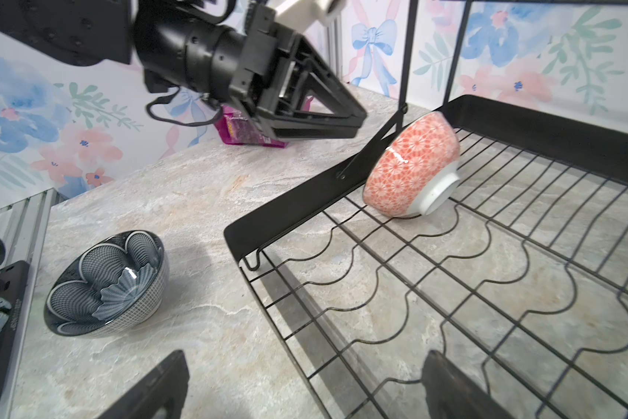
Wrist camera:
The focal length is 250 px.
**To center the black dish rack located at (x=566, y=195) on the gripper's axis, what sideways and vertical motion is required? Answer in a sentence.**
To line the gripper up with the black dish rack located at (x=566, y=195) in its own frame, it should move 31.7 centimeters right and 2.1 centimeters down.

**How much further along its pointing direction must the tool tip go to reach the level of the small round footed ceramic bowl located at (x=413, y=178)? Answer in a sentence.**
Ignoring sideways offset, the small round footed ceramic bowl located at (x=413, y=178) is ahead of the fingertips along the gripper's axis by 17.7 centimeters.

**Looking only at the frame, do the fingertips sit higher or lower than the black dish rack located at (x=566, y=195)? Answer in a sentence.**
In the frame, the fingertips appear lower than the black dish rack located at (x=566, y=195).

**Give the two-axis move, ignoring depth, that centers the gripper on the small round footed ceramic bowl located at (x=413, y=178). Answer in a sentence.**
In the wrist camera view, aligning the jaws with the small round footed ceramic bowl located at (x=413, y=178) takes a move of 10.3 centimeters right and 1.4 centimeters up.

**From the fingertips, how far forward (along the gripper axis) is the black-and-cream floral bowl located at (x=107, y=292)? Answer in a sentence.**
To be level with the black-and-cream floral bowl located at (x=107, y=292), the gripper must still advance 16.6 centimeters.

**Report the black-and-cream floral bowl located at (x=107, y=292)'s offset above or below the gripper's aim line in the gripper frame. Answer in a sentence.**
For the arm to point straight at the black-and-cream floral bowl located at (x=107, y=292), its up/down shift in the end effector's frame is 11.4 centimeters down.

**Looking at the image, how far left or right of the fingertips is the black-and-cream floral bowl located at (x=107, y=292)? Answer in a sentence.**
Taken left-right from the claw, the black-and-cream floral bowl located at (x=107, y=292) is located 24.1 centimeters left.

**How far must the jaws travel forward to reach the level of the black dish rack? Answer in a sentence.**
Along where the gripper points, the separation between its tips and the black dish rack is 22.8 centimeters.

